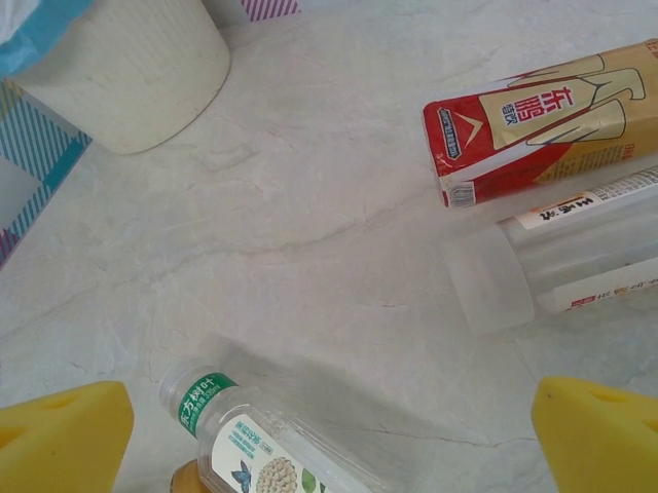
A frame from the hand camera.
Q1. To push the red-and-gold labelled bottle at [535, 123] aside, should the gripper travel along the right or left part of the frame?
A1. right

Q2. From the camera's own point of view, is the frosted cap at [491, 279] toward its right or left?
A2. right

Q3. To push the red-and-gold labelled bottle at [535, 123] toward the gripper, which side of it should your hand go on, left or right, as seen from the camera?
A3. right

